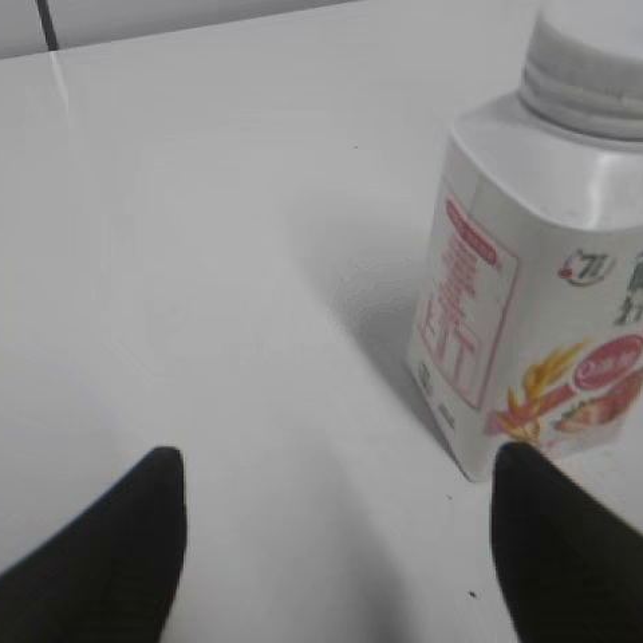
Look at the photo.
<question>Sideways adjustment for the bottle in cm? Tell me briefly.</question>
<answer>4.4 cm to the right to line up with the bottle.</answer>
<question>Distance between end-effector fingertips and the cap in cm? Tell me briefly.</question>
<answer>The fingertips are 8.8 cm from the cap.</answer>
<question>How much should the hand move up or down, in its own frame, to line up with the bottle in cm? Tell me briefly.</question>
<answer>Looks like 4.9 cm up.</answer>
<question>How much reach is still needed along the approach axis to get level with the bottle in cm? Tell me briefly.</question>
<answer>That'd be 1.7 cm.</answer>
